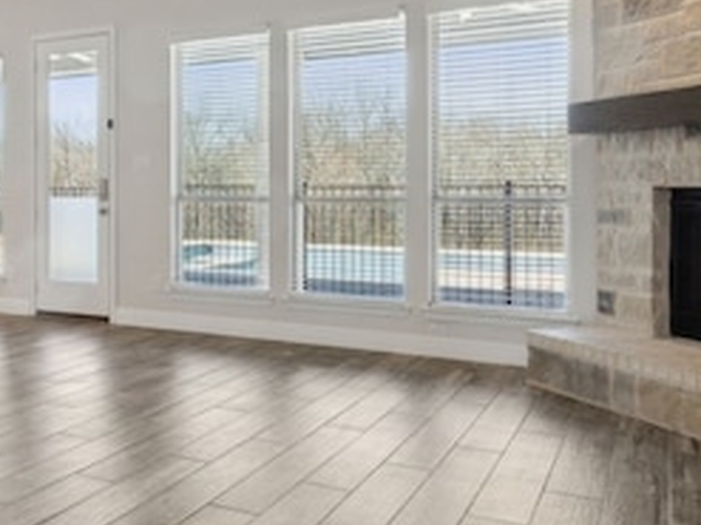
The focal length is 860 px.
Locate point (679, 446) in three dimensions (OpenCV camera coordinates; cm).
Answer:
(132, 75, 412)

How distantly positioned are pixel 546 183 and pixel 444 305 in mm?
991

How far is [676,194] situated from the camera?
509 cm

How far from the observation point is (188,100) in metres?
6.50

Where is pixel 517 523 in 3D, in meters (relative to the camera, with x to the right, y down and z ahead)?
(0.51, 0.84, 3.11)

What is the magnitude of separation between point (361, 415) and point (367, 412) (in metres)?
0.06

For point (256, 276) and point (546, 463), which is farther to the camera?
point (256, 276)

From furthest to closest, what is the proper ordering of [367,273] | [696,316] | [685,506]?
[367,273], [696,316], [685,506]

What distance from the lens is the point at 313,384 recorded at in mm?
4955

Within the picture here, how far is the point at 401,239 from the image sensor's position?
19.6 ft

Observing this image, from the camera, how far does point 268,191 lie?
6268 millimetres

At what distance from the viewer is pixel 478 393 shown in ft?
16.2

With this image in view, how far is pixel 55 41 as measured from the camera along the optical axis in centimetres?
685

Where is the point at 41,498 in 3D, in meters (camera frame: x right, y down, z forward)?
(-1.11, 0.85, 3.00)

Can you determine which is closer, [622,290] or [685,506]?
[685,506]

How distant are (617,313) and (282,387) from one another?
1.91m

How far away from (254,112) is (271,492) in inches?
144

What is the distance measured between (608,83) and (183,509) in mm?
3533

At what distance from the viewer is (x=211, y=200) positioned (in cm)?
646

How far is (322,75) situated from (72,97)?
225 cm

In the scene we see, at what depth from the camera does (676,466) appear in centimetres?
384

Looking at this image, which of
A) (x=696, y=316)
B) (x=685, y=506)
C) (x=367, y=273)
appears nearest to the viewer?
(x=685, y=506)

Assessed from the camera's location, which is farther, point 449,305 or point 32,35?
point 32,35
